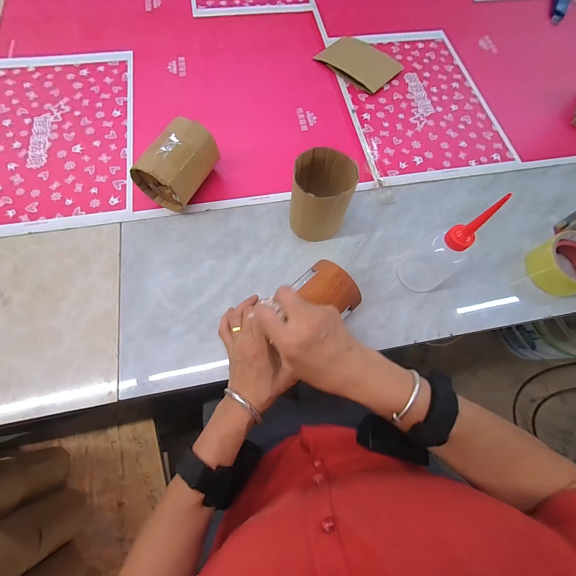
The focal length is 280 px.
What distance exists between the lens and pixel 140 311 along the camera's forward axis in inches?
15.48

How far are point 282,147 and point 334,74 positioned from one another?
0.773ft

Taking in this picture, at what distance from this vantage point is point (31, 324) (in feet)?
1.25

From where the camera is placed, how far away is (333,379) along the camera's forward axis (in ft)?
0.82

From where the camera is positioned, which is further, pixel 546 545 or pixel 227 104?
pixel 227 104

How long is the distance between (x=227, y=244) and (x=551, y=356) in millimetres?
1264

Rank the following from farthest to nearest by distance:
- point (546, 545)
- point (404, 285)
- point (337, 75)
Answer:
point (337, 75), point (404, 285), point (546, 545)

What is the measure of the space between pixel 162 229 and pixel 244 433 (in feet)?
1.06

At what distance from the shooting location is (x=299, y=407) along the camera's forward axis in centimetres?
46.0

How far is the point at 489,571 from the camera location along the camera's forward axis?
0.15 m

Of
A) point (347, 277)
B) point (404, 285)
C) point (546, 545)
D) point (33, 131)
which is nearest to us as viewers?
point (546, 545)

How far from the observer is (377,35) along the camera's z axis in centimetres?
63.3

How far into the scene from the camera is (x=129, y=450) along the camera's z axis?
564 millimetres

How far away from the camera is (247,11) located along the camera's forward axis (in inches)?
26.20

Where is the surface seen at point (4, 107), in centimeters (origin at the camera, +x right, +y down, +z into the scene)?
(-52.9, -33.7, 51.4)

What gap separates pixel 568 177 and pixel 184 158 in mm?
693

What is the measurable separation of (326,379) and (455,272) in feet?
1.03

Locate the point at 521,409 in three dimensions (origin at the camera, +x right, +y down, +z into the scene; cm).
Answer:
(82.3, 43.0, 97.2)

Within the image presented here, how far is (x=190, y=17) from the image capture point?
63.9 cm

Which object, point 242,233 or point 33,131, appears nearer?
point 242,233

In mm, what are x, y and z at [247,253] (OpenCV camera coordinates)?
(-63, -54, 433)

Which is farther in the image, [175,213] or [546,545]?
[175,213]

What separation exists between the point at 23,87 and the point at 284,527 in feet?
2.73
